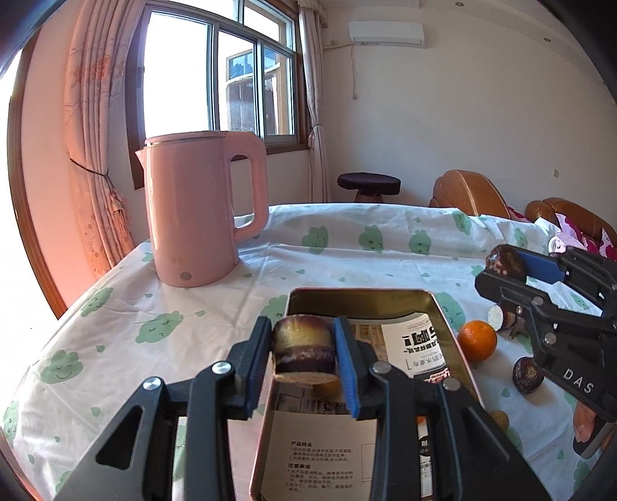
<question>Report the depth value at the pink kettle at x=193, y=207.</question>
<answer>0.28 m</answer>
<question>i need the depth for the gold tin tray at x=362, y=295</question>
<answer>0.24 m</answer>
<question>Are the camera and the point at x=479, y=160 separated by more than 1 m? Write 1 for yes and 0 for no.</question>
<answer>1</answer>
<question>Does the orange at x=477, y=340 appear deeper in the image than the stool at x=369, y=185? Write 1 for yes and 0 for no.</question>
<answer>0</answer>
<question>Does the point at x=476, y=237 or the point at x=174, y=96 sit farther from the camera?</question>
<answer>The point at x=174, y=96</answer>
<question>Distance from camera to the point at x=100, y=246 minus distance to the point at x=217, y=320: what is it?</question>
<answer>0.34 m</answer>
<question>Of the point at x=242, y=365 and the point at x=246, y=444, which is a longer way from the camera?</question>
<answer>The point at x=246, y=444</answer>
